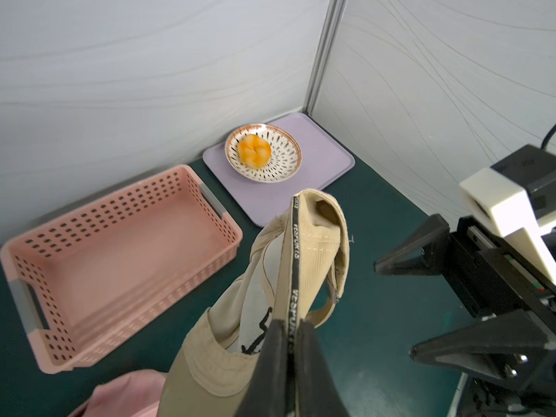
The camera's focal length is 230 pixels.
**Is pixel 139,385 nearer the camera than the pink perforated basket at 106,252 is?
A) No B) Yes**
B) Yes

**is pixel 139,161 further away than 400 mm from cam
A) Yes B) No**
A) Yes

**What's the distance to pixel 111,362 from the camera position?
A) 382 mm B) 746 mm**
A) 382 mm

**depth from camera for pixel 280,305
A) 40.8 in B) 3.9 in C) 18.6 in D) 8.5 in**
B) 3.9 in

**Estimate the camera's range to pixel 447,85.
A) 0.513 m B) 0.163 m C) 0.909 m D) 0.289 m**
A) 0.513 m

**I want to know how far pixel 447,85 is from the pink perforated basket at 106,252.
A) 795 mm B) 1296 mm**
A) 795 mm

